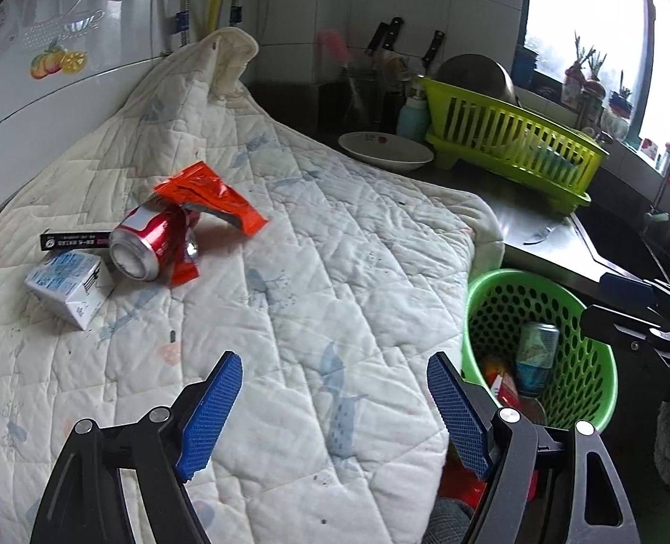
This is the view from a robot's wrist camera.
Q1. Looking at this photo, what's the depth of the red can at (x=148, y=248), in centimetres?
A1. 22 cm

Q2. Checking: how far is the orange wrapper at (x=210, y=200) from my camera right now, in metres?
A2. 0.26 m

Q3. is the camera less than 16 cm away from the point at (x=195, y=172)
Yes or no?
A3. no

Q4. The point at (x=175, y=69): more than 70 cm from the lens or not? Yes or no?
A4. no

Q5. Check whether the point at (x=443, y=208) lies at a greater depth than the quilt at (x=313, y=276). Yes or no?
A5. yes

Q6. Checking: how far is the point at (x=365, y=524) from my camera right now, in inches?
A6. 5 in

